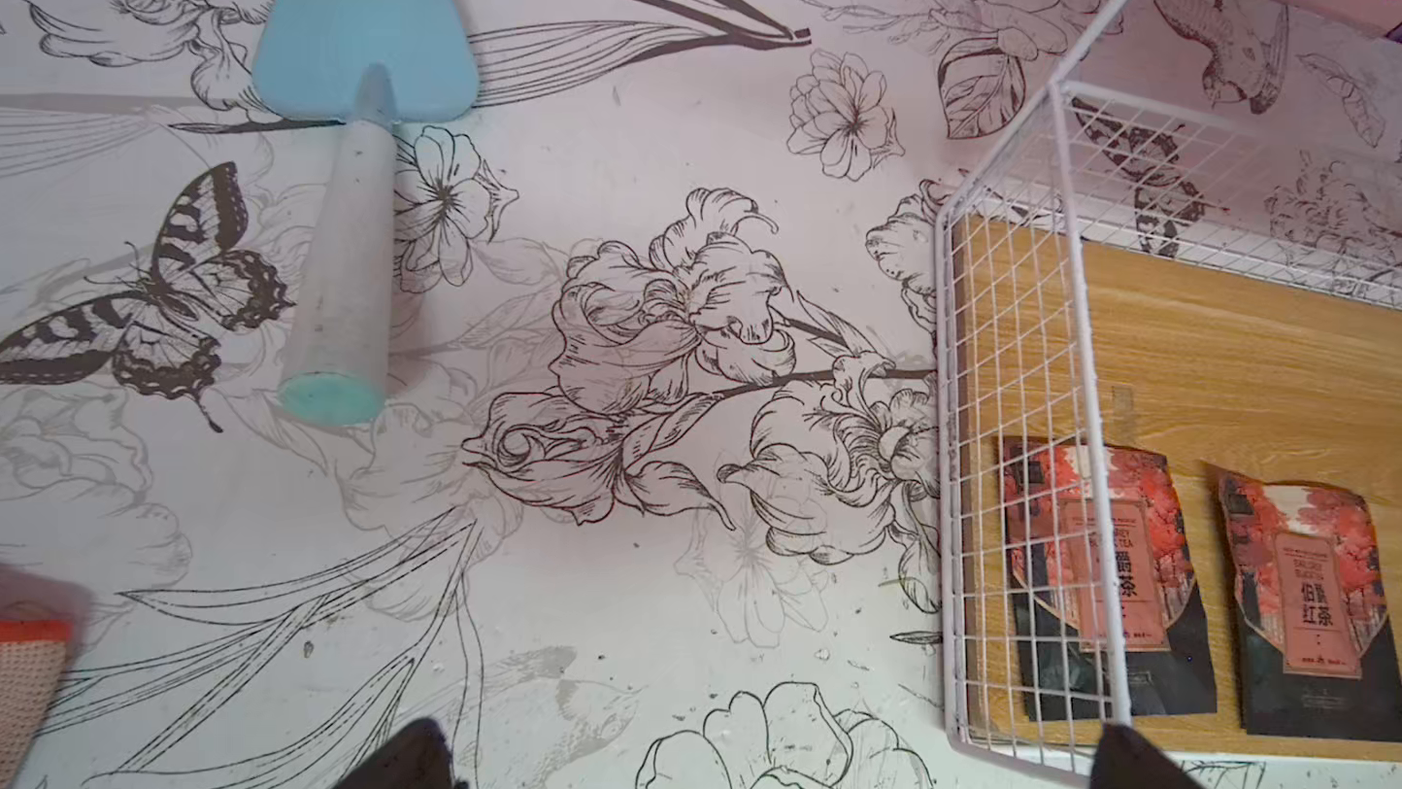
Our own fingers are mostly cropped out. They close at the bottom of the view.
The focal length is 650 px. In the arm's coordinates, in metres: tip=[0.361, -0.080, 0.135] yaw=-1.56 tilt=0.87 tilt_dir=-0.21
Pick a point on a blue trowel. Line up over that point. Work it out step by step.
Blue trowel: pixel (355, 101)
Where the gripper would land: (679, 706)
Gap right in the picture ≈ -0.126 m
Gap up in the picture ≈ 0.186 m
Picture right, in the arm's axes = (cos(yaw), sin(yaw)) = (cos(-1.56), sin(-1.56)) = (0.011, -1.000)
Picture up, in the arm's axes = (-sin(yaw), cos(yaw)) = (1.000, 0.011)
Move = gap right × picture right + gap up × picture up = -0.126 × (0.011, -1.000) + 0.186 × (1.000, 0.011) = (0.185, 0.128) m
New position = tip + move = (0.361, -0.080) + (0.185, 0.128) = (0.546, 0.048) m
Length of the move = √(0.185² + 0.128²) = 0.225 m
Already lined up (within 0.02 m)? 0.225 ≥ 0.02, so no
